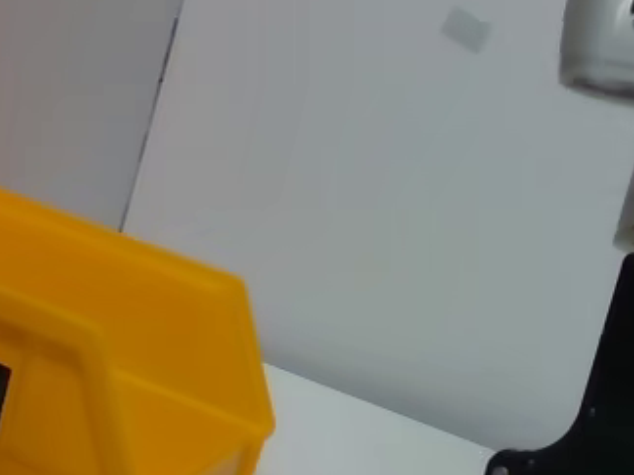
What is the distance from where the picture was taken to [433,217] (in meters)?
0.829

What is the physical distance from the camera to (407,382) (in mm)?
848

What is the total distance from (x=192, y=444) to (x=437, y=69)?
37.3 centimetres

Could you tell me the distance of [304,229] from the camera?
0.852 meters

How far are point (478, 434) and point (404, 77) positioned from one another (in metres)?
0.258

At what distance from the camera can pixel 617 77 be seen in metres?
0.294

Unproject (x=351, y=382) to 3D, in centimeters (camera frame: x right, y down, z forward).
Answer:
(2.5, 10.5, 85.8)

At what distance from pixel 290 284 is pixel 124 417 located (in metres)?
0.445

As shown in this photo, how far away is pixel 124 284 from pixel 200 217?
0.323m

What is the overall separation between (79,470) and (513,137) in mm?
468

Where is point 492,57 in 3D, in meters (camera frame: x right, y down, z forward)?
(0.117, -0.121, 0.808)

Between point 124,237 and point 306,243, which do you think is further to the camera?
point 306,243

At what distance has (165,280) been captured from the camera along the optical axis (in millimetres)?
543

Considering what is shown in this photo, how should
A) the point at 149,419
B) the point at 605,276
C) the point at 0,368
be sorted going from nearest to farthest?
the point at 0,368 < the point at 149,419 < the point at 605,276

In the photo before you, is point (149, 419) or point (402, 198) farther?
point (402, 198)

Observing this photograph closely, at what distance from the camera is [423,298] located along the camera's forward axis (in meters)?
0.838

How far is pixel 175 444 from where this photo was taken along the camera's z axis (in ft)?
1.777

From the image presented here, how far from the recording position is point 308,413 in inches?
30.64

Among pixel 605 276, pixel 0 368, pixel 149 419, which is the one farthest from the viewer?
pixel 605 276

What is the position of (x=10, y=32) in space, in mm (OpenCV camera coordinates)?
(-165, -111, 660)

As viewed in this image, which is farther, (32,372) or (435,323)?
(435,323)

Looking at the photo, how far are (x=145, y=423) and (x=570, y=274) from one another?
14.63 inches

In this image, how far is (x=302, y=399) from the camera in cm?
80.2
